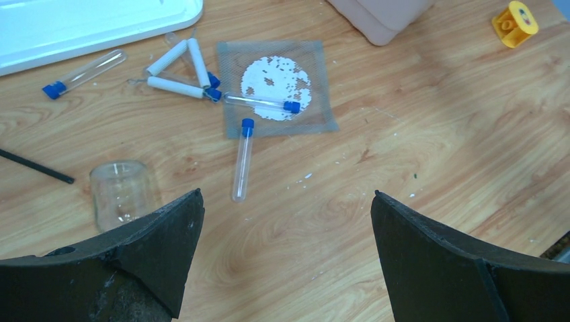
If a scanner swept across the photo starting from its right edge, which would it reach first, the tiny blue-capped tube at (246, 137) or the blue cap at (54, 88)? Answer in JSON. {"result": "the tiny blue-capped tube"}
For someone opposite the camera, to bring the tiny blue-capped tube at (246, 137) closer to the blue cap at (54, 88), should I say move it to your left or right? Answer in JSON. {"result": "right"}
